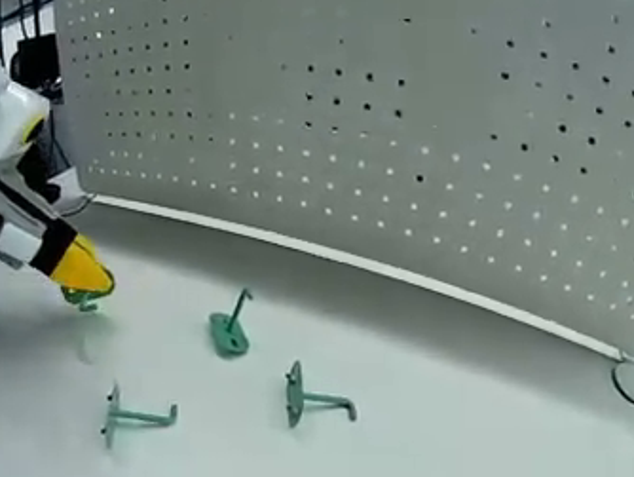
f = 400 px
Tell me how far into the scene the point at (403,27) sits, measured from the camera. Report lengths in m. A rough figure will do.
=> 0.28 m.
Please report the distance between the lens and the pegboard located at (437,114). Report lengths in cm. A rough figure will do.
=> 30 cm.
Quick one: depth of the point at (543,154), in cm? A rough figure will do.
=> 28 cm.
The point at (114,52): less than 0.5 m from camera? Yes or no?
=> Yes.
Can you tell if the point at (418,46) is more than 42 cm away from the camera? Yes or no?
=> No.
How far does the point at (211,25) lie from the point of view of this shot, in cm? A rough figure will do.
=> 33 cm.
